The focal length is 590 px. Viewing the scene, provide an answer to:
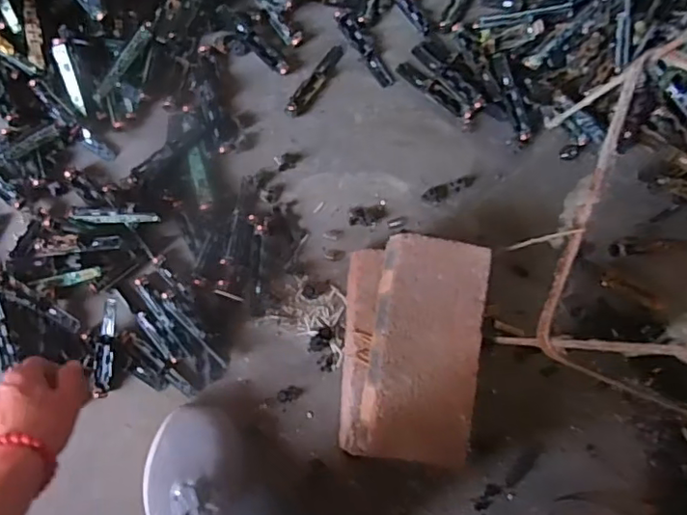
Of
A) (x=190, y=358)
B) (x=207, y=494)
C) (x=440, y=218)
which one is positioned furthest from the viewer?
(x=440, y=218)

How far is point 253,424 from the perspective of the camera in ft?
2.065

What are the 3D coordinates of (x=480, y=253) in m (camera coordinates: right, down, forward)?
(0.137, -0.004, 0.638)

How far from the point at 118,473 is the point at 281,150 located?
408 millimetres

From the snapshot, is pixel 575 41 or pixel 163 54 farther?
pixel 575 41

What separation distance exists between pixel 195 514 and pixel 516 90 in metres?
0.599

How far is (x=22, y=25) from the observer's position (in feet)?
1.909

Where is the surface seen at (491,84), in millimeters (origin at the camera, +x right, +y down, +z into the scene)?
(171, -205, 738)

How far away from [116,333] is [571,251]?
0.456 m

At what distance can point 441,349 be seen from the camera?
61.2cm

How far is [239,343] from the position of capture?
64.7cm

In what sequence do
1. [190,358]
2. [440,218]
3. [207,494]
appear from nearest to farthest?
[207,494] < [190,358] < [440,218]

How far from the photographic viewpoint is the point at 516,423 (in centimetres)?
71.7

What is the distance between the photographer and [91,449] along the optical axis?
60.7cm

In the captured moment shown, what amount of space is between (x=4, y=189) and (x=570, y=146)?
2.174ft

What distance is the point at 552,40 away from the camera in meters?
0.750

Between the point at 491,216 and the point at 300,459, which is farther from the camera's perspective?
the point at 491,216

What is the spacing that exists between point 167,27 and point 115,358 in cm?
37.2

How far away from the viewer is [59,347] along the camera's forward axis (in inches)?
23.18

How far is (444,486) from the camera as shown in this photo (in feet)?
2.255

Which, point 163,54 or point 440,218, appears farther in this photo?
point 440,218

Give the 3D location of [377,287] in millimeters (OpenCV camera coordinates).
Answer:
(34, 33, 653)

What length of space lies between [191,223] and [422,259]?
256 millimetres
